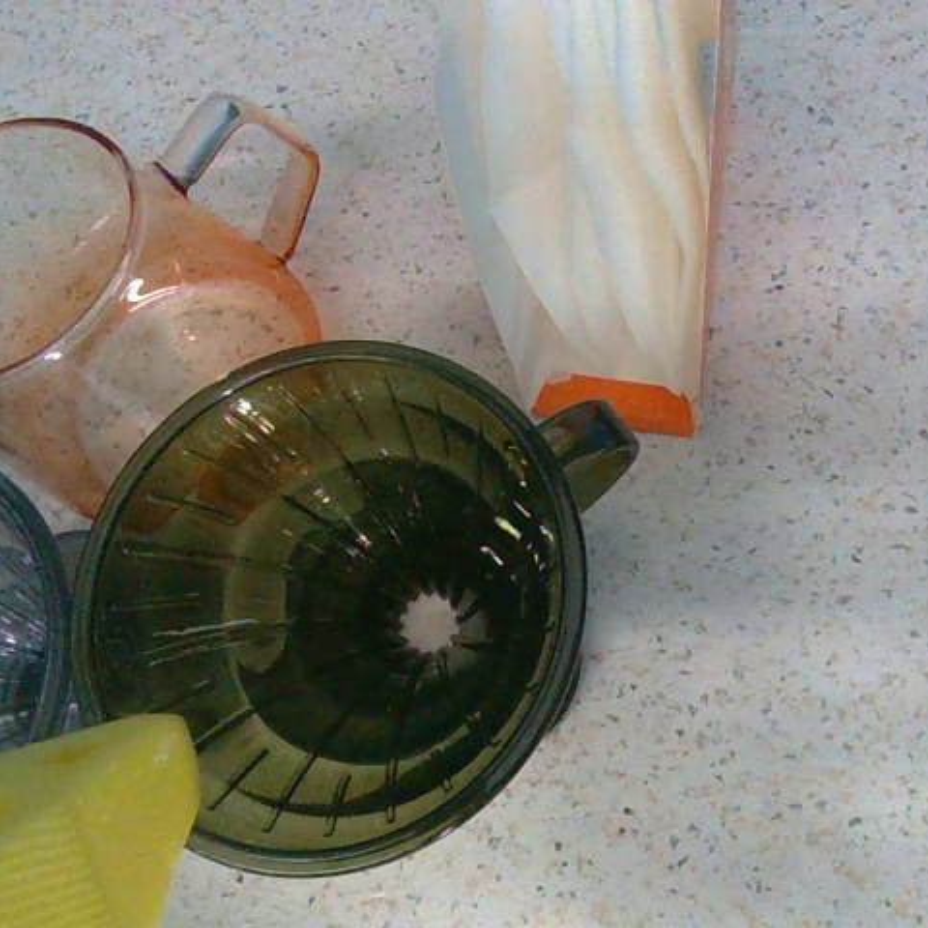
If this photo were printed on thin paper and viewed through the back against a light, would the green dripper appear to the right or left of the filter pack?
Right.

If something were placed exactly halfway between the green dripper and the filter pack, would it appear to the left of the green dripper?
No.

